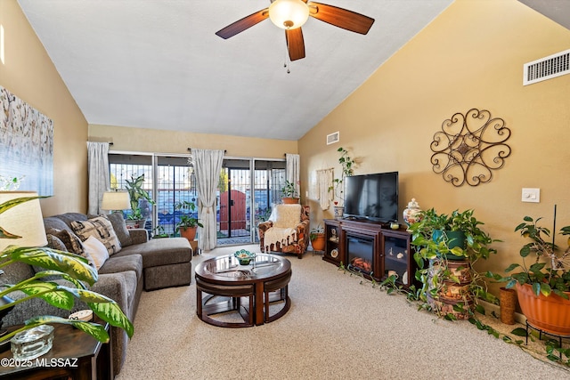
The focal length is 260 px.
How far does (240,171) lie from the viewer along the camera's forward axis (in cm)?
610

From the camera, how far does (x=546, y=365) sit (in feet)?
6.21

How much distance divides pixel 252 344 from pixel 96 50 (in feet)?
12.1

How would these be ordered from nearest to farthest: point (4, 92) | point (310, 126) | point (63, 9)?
point (4, 92), point (63, 9), point (310, 126)

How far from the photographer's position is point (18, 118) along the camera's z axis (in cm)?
240

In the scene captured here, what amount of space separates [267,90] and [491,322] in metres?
4.10

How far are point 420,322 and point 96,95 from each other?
518cm

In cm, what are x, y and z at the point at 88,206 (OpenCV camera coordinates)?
(-348, 28, 463)

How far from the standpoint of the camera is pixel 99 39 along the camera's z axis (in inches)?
117

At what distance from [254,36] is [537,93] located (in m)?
2.97

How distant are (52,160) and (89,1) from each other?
1.89 metres

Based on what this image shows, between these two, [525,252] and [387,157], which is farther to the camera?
[387,157]

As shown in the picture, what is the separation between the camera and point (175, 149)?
5.36 metres

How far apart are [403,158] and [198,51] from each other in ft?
10.2

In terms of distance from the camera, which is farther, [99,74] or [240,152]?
[240,152]

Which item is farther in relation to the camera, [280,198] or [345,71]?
[280,198]

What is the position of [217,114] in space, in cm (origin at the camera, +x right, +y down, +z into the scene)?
(-125, -141, 488)

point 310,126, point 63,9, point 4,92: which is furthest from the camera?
point 310,126

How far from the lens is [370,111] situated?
4.24 meters

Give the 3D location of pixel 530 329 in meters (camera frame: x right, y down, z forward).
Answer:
(2.15, 1.22, 2.29)

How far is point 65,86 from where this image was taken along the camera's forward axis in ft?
12.0

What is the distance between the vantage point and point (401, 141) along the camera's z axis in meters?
3.73

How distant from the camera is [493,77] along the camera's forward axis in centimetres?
271
